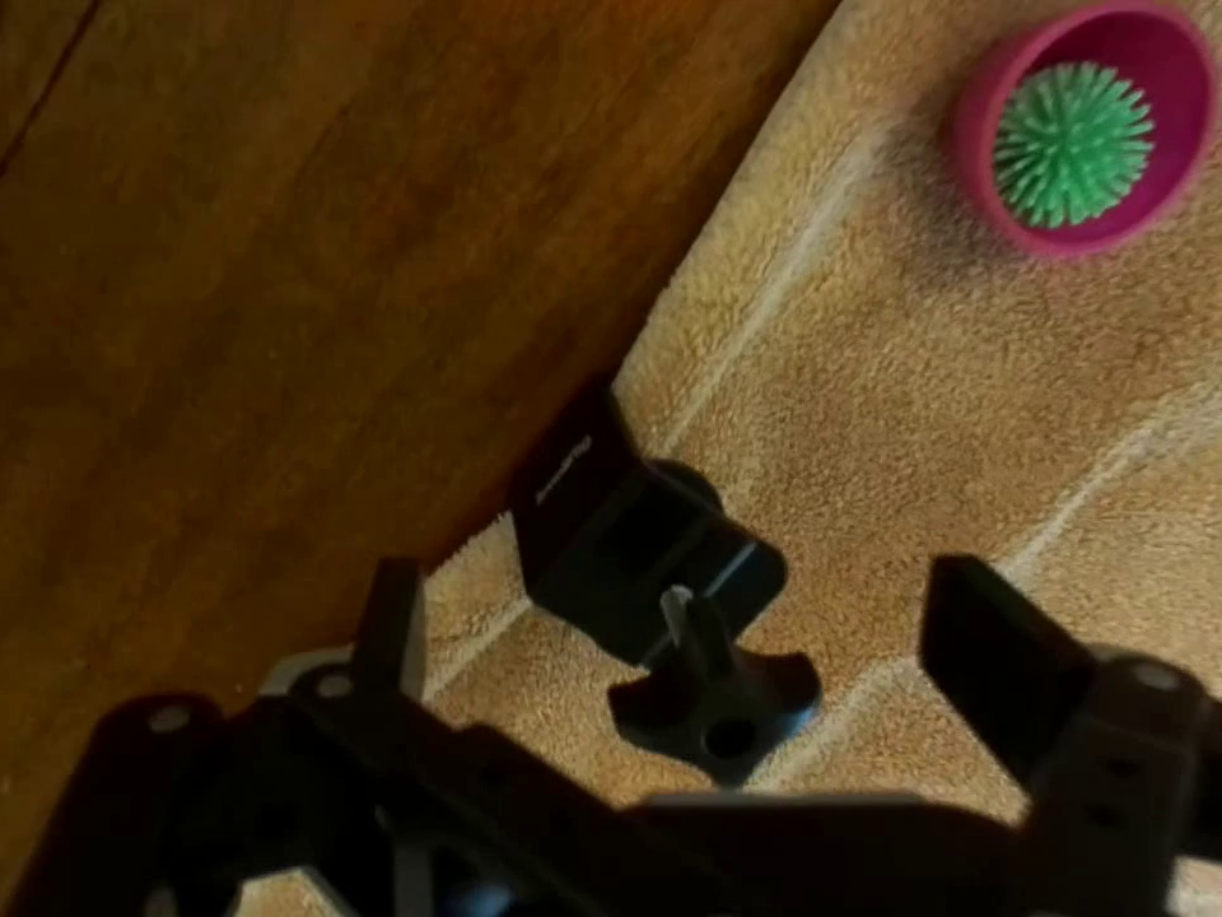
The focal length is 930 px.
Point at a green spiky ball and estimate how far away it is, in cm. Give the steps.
Location: (1074, 143)
Edge pixels: (1073, 64), (1073, 224)
Size in pixels = 224 - 64 = 160 px
True size ≈ 3.7 cm
Distance = focal length * true size / size in pixels = 930 * 3.7 / 160 = 21.5 cm
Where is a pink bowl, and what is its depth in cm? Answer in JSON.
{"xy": [1192, 116], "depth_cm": 22.3}
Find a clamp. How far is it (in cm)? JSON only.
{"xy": [632, 549], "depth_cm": 23.2}
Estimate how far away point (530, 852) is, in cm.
8.1
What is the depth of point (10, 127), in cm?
24.0
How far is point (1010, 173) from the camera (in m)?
0.228
